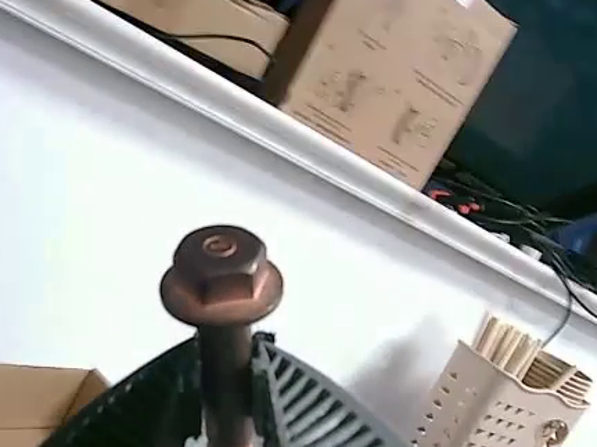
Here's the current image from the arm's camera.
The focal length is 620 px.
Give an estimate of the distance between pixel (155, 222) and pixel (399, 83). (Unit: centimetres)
around 26.2 cm
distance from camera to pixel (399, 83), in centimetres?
around 59.5 cm
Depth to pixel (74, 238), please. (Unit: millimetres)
around 462 mm
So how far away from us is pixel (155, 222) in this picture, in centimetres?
around 49.2 cm
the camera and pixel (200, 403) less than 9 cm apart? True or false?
false
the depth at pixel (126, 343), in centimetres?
around 51.2 cm
